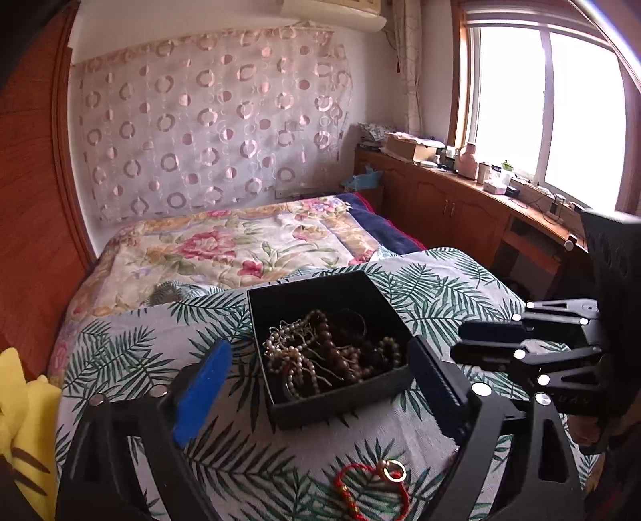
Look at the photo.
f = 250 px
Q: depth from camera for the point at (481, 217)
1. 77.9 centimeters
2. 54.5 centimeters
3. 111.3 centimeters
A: 3
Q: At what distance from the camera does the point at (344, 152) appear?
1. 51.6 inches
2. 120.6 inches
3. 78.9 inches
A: 3
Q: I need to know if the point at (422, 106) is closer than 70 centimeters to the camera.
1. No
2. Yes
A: 1
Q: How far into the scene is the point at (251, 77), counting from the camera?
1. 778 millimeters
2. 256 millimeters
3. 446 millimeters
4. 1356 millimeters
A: 4
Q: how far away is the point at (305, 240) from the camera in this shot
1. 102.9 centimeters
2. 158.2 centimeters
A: 1
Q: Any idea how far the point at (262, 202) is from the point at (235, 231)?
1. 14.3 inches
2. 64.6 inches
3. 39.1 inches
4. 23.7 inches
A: 3
